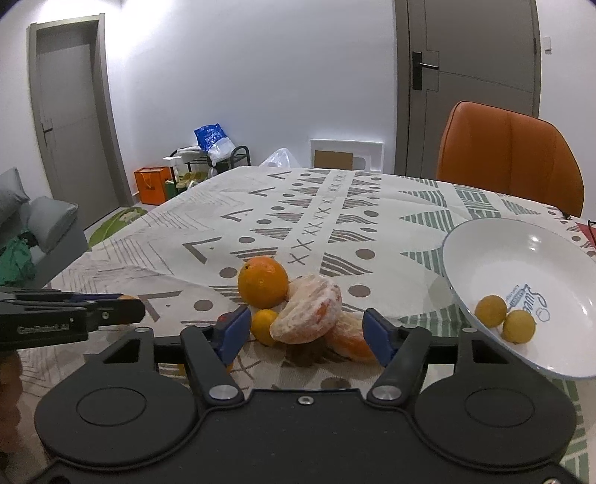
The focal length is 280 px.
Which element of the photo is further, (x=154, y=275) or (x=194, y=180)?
(x=194, y=180)

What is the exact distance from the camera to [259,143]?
1.820 m

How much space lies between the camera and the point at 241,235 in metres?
0.312

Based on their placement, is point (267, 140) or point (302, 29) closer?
point (302, 29)

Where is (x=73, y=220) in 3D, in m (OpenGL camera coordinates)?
(-1.262, 0.138, -1.105)

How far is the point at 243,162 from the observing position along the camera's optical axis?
189.7cm

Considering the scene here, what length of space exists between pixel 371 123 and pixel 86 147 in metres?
2.385

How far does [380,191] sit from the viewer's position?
40.2cm

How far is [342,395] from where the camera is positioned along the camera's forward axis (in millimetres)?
56

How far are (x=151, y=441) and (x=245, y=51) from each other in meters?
1.991

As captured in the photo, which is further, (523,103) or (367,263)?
(523,103)

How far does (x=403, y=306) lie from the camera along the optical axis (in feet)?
0.695

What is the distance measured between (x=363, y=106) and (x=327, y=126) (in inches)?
10.25

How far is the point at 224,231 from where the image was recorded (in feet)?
1.057

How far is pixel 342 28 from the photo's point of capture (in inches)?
48.82

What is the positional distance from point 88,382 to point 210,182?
496 mm

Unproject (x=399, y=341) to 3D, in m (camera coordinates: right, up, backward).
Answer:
(0.034, -0.035, -0.094)

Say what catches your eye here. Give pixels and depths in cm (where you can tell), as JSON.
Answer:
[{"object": "small yellow fruit", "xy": [263, 327]}, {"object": "white bowl", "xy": [522, 253], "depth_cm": 23.1}]
